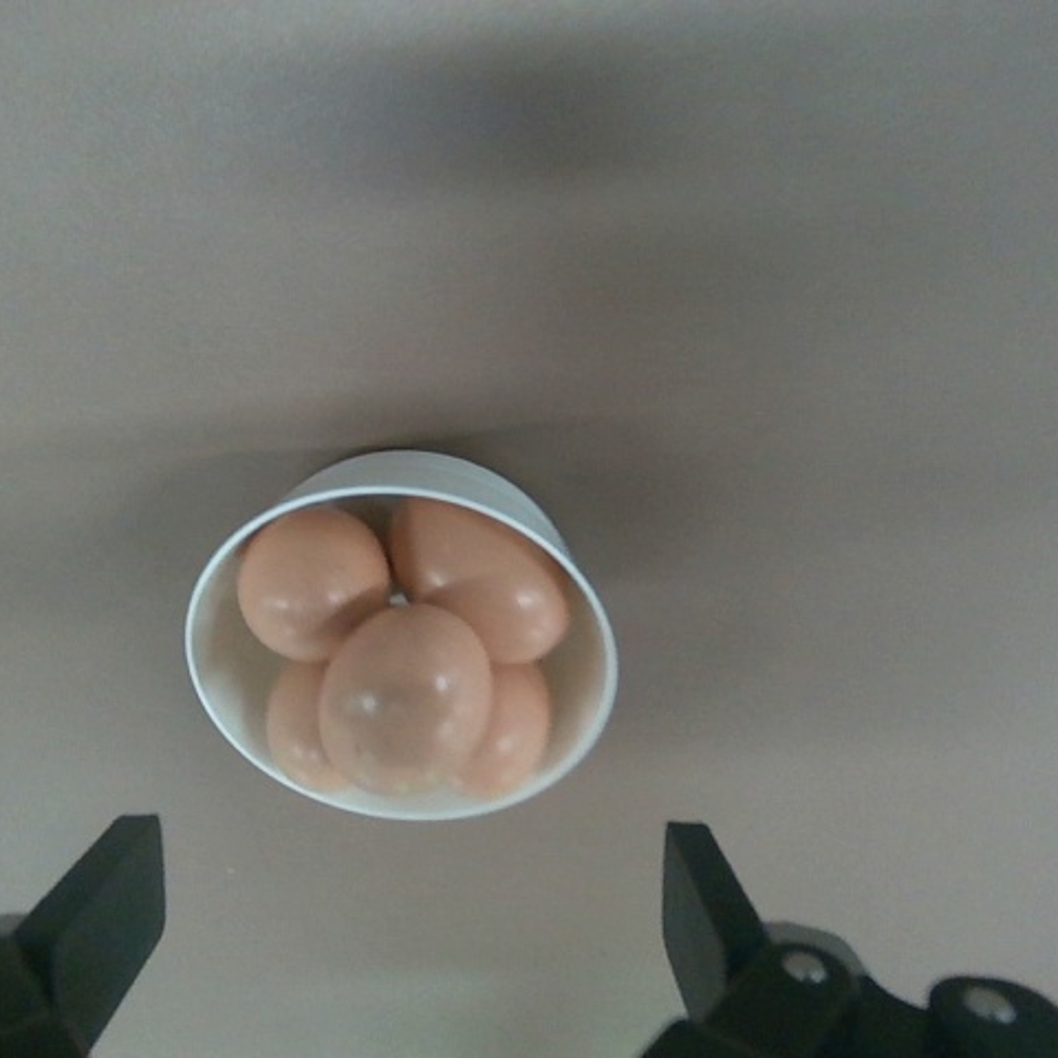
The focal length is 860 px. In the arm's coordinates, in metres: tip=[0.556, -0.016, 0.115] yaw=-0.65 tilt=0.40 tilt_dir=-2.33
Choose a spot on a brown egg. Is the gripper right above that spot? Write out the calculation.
Brown egg: at (406, 699)
Spot straight below the gripper: (440, 670)
Gap right in the picture ≈ -0.009 m
Gap up in the picture ≈ -0.005 m
Picture right, in the arm's axes = (cos(yaw), sin(yaw)) = (cos(-0.65), sin(-0.65)) = (0.796, -0.605)
Picture up, in the arm's axes = (-sin(yaw), cos(yaw)) = (0.605, 0.796)
Move = gap right × picture right + gap up × picture up = -0.009 × (0.796, -0.605) + (-0.005) × (0.605, 0.796) = (-0.010, 0.001) m
Goal = tip + move = (0.556, -0.016) + (-0.010, 0.001) = (0.546, -0.015) m
Length of the move = √((-0.010)² + 0.001²) = 0.010 m
Lined up (within 0.02 m)? 0.010 < 0.02, so yes
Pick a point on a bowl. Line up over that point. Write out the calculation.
Bowl: at (234, 671)
Spot straight below the gripper: (440, 670)
Gap right in the picture ≈ -0.065 m
Gap up in the picture ≈ -0.030 m
Picture right, in the arm's axes = (cos(yaw), sin(yaw)) = (cos(-0.65), sin(-0.65)) = (0.796, -0.605)
Picture up, in the arm's axes = (-sin(yaw), cos(yaw)) = (0.605, 0.796)
Move = gap right × picture right + gap up × picture up = -0.065 × (0.796, -0.605) + (-0.030) × (0.605, 0.796) = (-0.070, 0.015) m
Goal = tip + move = (0.556, -0.016) + (-0.070, 0.015) = (0.486, -0.001) m
Length of the move = √((-0.070)² + 0.015²) = 0.072 m
Lined up already (within 0.02 m)? 0.072 ≥ 0.02, so no
